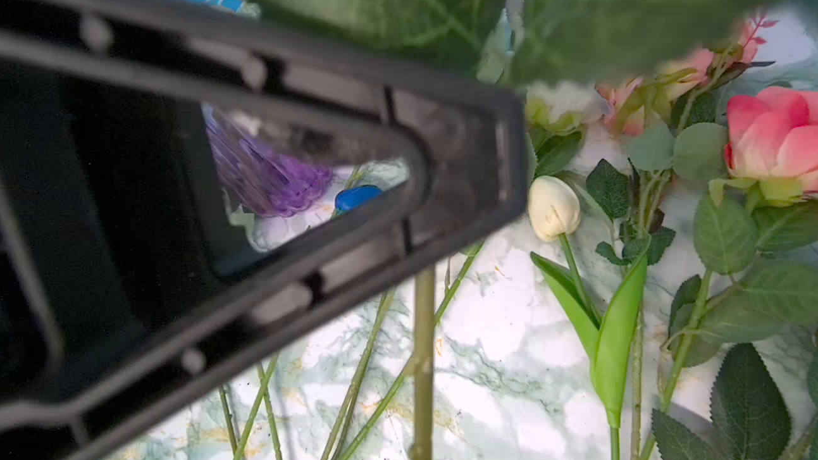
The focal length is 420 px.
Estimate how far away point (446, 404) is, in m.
0.31
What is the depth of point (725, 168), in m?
0.28
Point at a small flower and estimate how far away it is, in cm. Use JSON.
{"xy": [798, 146], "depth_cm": 24.6}
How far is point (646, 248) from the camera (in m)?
0.27
